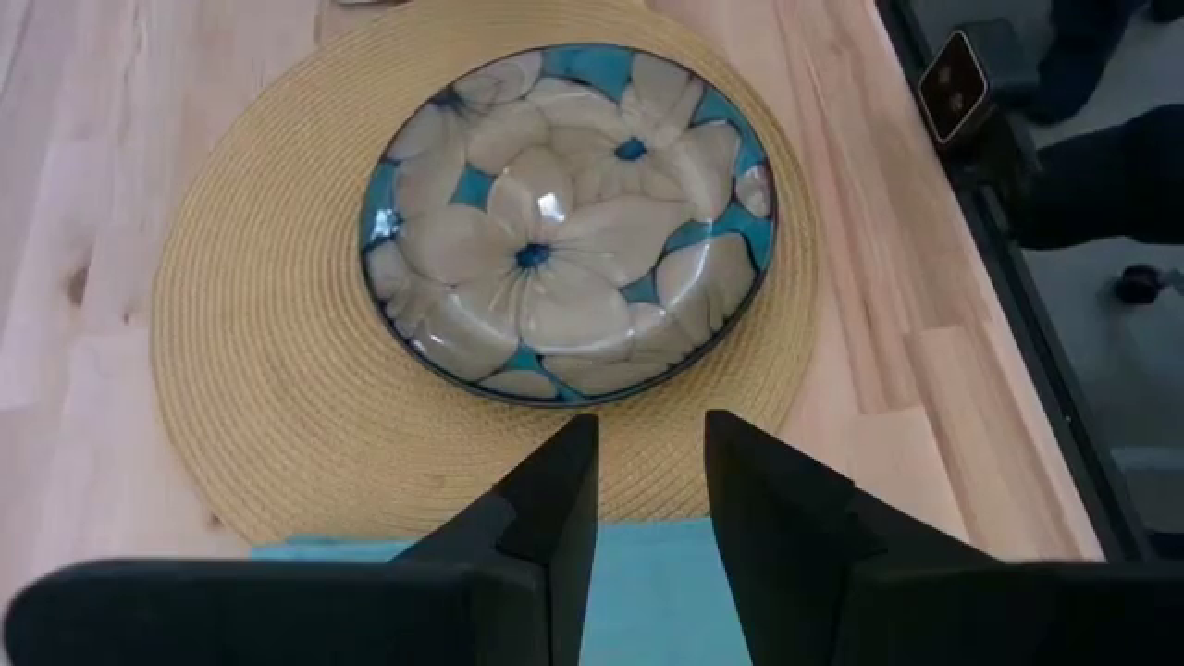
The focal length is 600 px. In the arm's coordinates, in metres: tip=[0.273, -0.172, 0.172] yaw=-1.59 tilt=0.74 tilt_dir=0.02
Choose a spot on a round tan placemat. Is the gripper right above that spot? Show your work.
Round tan placemat: at (335, 444)
Going straight down, the gripper lands at: (639, 527)
Error right in the picture ≈ -0.150 m
Error up in the picture ≈ 0.043 m
Picture right, in the arm's axes = (cos(yaw), sin(yaw)) = (cos(-1.59), sin(-1.59)) = (-0.019, -1.000)
Picture up, in the arm's axes = (-sin(yaw), cos(yaw)) = (1.000, -0.019)
Move = error right × picture right + error up × picture up = -0.150 × (-0.019, -1.000) + 0.043 × (1.000, -0.019) = (0.046, 0.149) m
Target = tip + move = (0.273, -0.172) + (0.046, 0.149) = (0.319, -0.023) m
Distance to move = √(0.046² + 0.149²) = 0.156 m
Lined up (within 0.02 m)? 0.156 ≥ 0.02, so no
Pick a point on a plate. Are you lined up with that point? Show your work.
Plate: at (568, 209)
Going straight down, the gripper lands at: (639, 527)
Error right in the picture ≈ -0.033 m
Error up in the picture ≈ 0.165 m
Picture right, in the arm's axes = (cos(yaw), sin(yaw)) = (cos(-1.59), sin(-1.59)) = (-0.019, -1.000)
Picture up, in the arm's axes = (-sin(yaw), cos(yaw)) = (1.000, -0.019)
Move = error right × picture right + error up × picture up = -0.033 × (-0.019, -1.000) + 0.165 × (1.000, -0.019) = (0.166, 0.030) m
Target = tip + move = (0.273, -0.172) + (0.166, 0.030) = (0.439, -0.142) m
Distance to move = √(0.166² + 0.030²) = 0.169 m
Lined up (within 0.02 m)? 0.169 ≥ 0.02, so no
